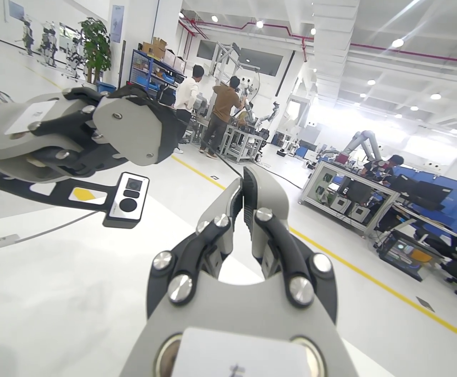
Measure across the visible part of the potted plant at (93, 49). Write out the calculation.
True size ≈ 55.5 cm
Endpoints: (84, 51), (109, 48)
Apparent size = √((109 - 84)² + (51 - 48)²) = 25 px
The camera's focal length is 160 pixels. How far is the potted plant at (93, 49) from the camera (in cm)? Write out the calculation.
Depth = focal length × true size / apparent size = 160 × 55.5 / 25 = 355.2 cm
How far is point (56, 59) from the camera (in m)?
4.06
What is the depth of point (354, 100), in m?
5.54
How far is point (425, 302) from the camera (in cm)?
167.4
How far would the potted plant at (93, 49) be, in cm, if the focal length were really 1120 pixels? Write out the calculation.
Depth = focal length × true size / apparent size = 1120 × 55.5 / 25 = 2486.4 cm
